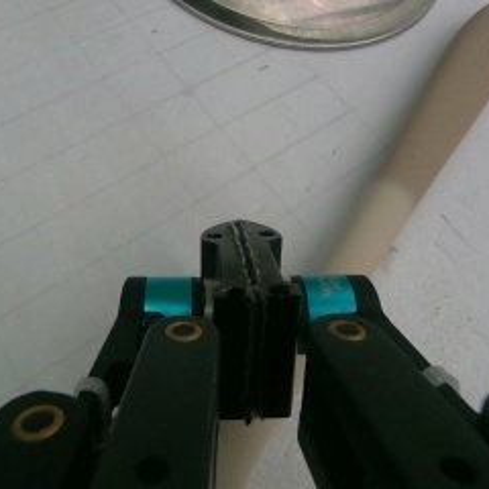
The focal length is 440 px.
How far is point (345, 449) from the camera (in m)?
0.061
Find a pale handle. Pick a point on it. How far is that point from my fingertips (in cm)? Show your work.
Where the fingertips would meet: pixel (226, 277), depth ≈ 11.2 cm
Pale handle: pixel (469, 74), depth ≈ 16.6 cm
Forward = object depth − fingertip depth = 16.6 − 11.2 = 5.4 cm
Right of the fingertips ≈ 9.7 cm
Down from the fingertips ≈ -7.3 cm
Total distance = √(forward² + right² + down²) = √(5.4² + 9.7² + (-7.3)²) = 13.3 cm
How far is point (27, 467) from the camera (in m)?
0.050
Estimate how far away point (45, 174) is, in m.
0.141
